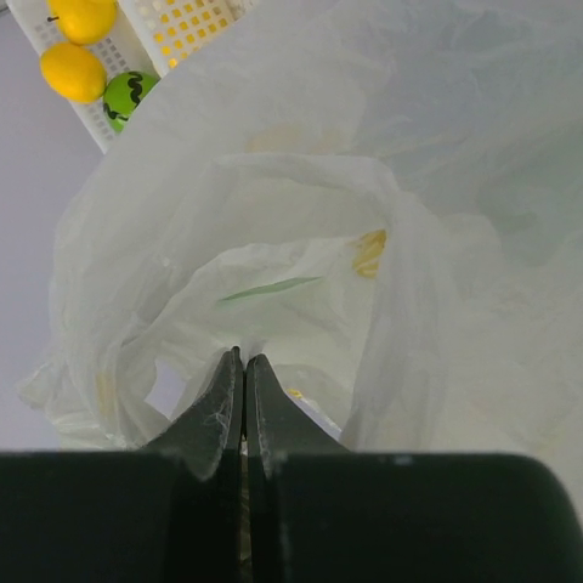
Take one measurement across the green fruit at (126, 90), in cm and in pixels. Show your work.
Real size ~ 6.9 cm
Endpoints: (107, 117), (140, 72)
Size in pixels = sqrt((140 - 107)**2 + (117 - 72)**2) = 56 px
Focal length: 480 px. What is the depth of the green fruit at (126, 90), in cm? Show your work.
Depth = focal length * real size / size in pixels = 480 * 6.9 / 56 = 59.1 cm
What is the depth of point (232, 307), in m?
0.163
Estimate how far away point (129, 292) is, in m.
0.146
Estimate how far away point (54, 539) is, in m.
0.030
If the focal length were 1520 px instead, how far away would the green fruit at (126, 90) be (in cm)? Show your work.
Depth = focal length * real size / size in pixels = 1520 * 6.9 / 56 = 187.3 cm
